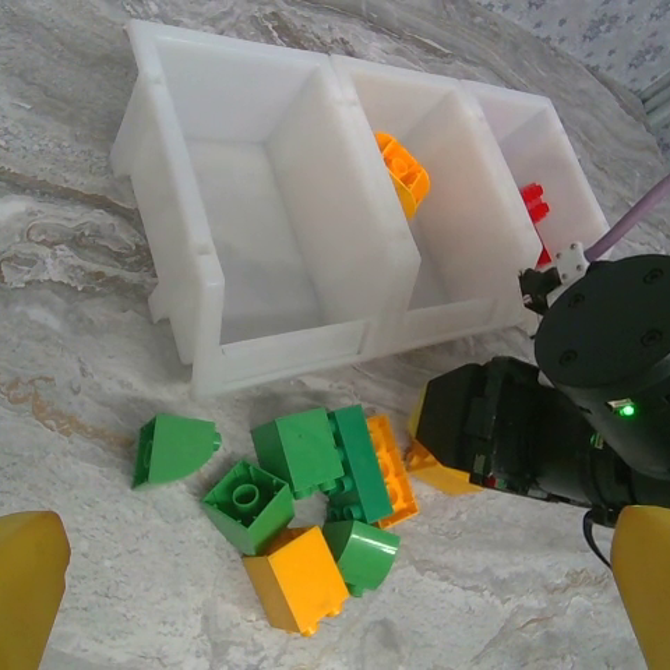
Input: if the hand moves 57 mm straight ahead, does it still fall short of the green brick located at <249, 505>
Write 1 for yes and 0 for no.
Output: 1
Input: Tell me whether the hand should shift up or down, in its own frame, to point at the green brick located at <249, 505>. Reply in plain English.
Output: Go down.
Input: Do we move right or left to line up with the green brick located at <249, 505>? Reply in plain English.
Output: Left, no doubt.
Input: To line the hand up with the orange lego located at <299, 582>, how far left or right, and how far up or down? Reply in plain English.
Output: Slide 17 mm left and 146 mm down.
